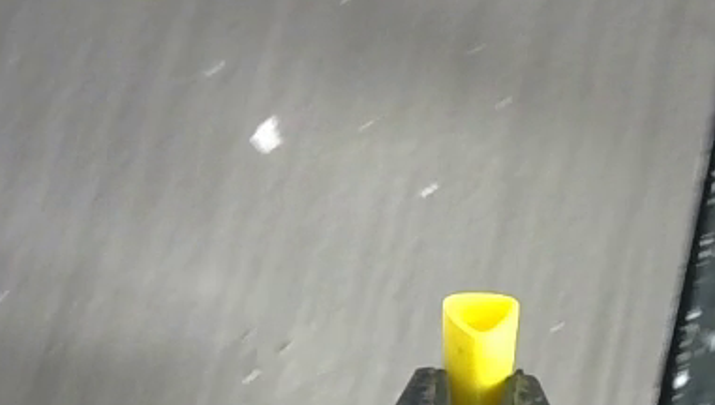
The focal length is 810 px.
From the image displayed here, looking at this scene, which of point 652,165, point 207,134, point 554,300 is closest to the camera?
point 207,134

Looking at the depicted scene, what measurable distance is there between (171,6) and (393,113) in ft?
0.273

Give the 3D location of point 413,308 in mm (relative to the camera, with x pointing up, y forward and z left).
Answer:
(-40, 301, -21)

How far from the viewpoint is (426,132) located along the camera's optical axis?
313mm

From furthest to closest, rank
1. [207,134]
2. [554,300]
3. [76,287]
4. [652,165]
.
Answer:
1. [652,165]
2. [554,300]
3. [207,134]
4. [76,287]

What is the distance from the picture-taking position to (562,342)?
321 mm

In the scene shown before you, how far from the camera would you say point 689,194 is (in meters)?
0.355

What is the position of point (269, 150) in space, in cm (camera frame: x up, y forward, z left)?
(1.7, 29.1, 2.9)

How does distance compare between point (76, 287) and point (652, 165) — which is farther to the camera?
point (652, 165)

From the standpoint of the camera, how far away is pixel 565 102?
0.337 metres

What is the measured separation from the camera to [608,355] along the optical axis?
0.329 metres

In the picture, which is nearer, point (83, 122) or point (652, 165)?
point (83, 122)

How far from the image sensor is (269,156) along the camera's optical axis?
29.1cm

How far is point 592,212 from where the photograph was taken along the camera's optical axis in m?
0.335

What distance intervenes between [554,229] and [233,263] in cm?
13.1

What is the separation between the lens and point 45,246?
26.3 cm

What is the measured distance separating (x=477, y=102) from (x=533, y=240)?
0.060 meters

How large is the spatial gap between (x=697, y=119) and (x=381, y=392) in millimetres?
196

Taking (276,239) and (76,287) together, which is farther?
(276,239)

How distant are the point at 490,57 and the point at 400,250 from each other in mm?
88

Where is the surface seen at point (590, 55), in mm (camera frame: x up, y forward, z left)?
(63, 345, -100)

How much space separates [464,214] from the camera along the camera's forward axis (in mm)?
314

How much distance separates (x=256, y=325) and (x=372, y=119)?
8.7cm
